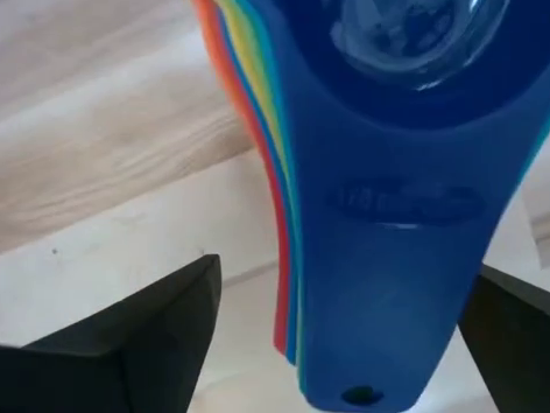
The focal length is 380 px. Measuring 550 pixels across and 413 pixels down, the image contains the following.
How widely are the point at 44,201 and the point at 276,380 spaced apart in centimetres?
11.8

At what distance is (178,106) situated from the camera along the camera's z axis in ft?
0.440

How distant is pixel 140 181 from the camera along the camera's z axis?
0.466 feet

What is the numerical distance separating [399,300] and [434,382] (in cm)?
11.2

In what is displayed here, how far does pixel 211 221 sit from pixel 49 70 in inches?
2.95

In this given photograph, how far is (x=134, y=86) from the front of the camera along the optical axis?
0.133 meters

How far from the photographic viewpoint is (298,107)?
2.28 inches

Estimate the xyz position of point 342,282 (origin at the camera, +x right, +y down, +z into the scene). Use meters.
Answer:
(0.013, 0.015, 0.074)

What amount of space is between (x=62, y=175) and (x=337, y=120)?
0.122 metres

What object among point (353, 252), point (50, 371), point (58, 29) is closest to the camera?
point (50, 371)

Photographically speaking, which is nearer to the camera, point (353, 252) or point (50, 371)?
point (50, 371)

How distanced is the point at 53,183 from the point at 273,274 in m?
0.089

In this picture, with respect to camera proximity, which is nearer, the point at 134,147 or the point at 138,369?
the point at 138,369

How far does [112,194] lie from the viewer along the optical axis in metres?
0.144

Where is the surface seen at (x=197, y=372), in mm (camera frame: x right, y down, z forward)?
(-18, 39, 90)

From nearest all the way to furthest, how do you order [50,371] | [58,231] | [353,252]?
[50,371] < [353,252] < [58,231]

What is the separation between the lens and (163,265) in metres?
0.151

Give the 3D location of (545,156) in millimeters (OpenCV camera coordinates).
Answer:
(101, -19, 133)

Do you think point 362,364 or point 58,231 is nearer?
point 362,364

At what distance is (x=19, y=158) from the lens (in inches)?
5.59

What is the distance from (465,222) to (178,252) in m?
0.111

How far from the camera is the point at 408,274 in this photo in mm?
72

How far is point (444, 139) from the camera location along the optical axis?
5.9 cm
